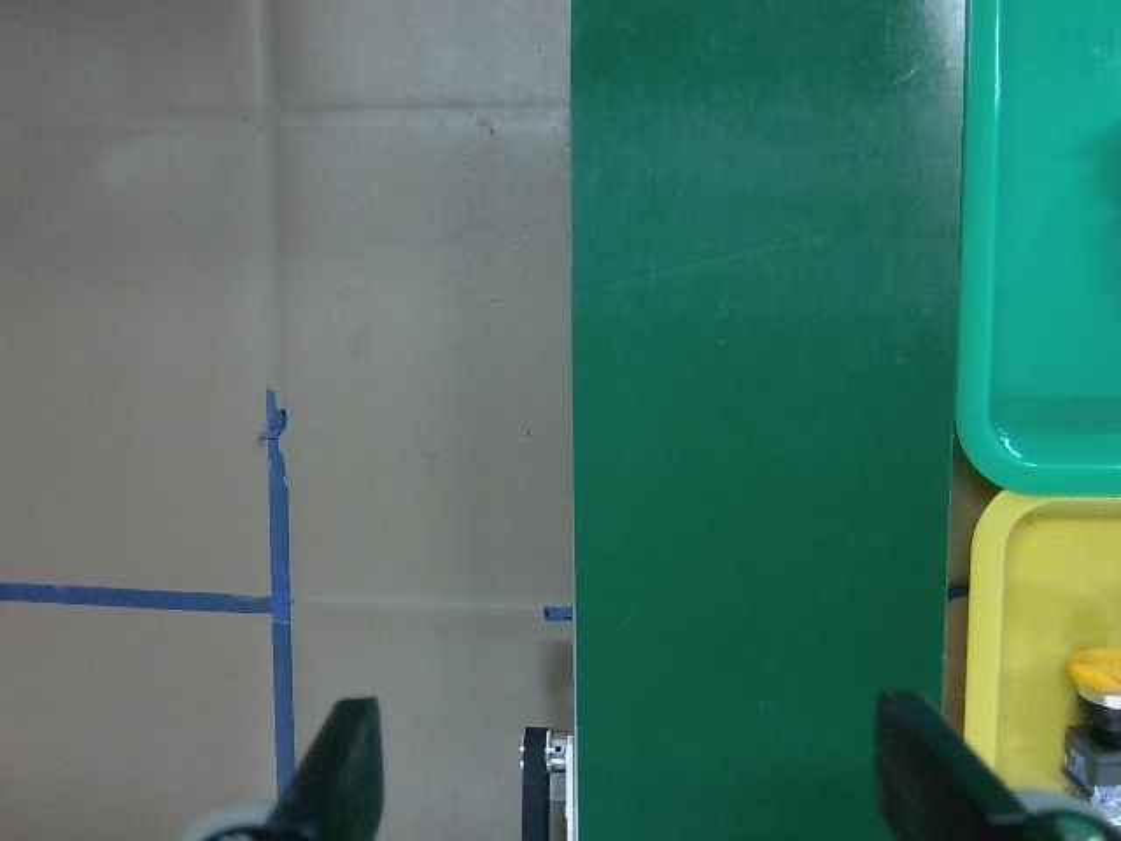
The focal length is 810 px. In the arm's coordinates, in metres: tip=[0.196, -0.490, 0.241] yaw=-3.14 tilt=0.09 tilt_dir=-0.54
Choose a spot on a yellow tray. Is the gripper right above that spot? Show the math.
Yellow tray: pixel (1044, 577)
Going straight down, the gripper lands at: (627, 545)
Gap right in the picture ~ 0.197 m
Gap up in the picture ~ -0.028 m
Picture right, in the arm's axes = (cos(yaw), sin(yaw)) = (cos(-3.14), sin(-3.14)) = (-1.000, -0.002)
Picture up, in the arm's axes = (-sin(yaw), cos(yaw)) = (0.002, -1.000)
Move = gap right * picture right + gap up * picture up = 0.197 * (-1.000, -0.002) + (-0.028) * (0.002, -1.000) = (-0.197, 0.028) m
Target = tip + move = (0.196, -0.490) + (-0.197, 0.028) = (-0.001, -0.462) m
Distance to move = sqrt((-0.197)**2 + 0.028**2) = 0.199 m
Lined up (within 0.02 m)? 0.199 >= 0.02, so no
